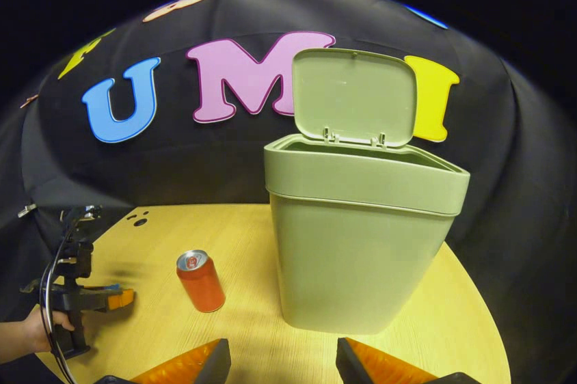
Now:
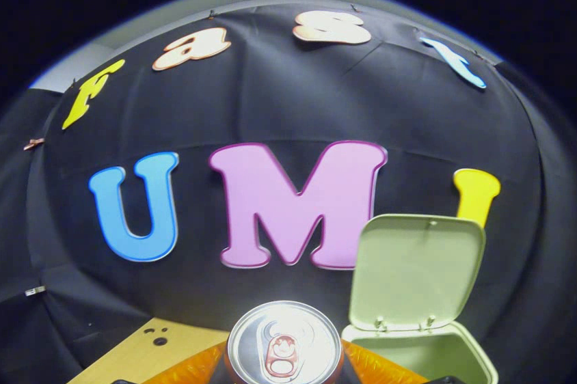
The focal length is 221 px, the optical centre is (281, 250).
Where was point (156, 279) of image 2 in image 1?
[136, 156]
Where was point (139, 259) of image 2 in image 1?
[122, 139]
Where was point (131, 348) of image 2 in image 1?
[113, 235]
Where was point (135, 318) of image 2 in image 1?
[118, 210]
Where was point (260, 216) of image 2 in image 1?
[226, 80]
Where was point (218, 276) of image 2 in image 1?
[191, 138]
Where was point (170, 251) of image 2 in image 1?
[149, 123]
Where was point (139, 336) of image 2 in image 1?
[121, 224]
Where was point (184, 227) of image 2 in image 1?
[162, 103]
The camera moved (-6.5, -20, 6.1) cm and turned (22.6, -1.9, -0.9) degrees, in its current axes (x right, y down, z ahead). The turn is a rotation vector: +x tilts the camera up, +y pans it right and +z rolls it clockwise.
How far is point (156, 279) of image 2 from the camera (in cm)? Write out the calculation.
Same point in image 1: (136, 156)
Lens distortion: too large to triangulate
Depth by eye ≈ 56.0 cm
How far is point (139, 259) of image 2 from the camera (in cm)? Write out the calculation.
Same point in image 1: (122, 139)
Lens distortion: too large to triangulate
Depth by eye ≈ 50.1 cm
